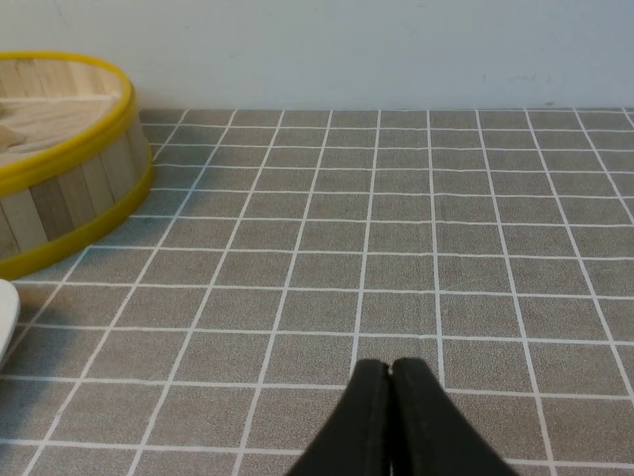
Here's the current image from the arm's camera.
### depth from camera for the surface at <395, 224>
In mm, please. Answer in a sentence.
In this image, the depth of the surface at <395, 224> is roughly 433 mm.

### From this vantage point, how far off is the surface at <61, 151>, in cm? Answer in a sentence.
The camera is separated from the surface at <61, 151> by 40 cm.

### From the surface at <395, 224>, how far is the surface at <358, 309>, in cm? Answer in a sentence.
A straight line from the surface at <395, 224> to the surface at <358, 309> would be 10 cm long.

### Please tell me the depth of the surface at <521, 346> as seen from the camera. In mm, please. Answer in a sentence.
The surface at <521, 346> appears at a camera distance of 325 mm.

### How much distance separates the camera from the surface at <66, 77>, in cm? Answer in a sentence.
Looking through the camera, the surface at <66, 77> is about 57 cm away.

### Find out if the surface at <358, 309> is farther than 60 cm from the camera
no

